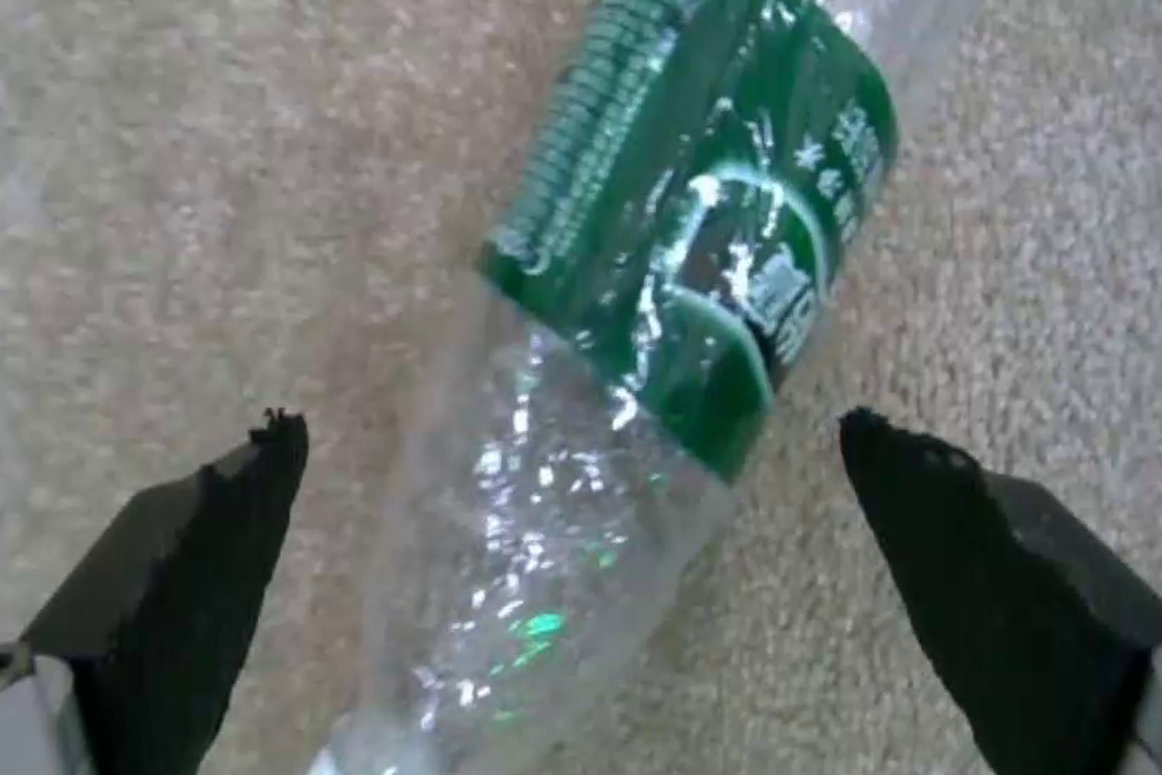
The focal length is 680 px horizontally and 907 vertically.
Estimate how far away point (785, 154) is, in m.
0.107
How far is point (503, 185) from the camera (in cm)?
16.2
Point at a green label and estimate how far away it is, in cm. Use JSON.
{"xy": [715, 148], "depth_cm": 10.7}
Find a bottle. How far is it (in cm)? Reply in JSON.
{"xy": [738, 93], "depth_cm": 10.7}
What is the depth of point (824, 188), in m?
0.108
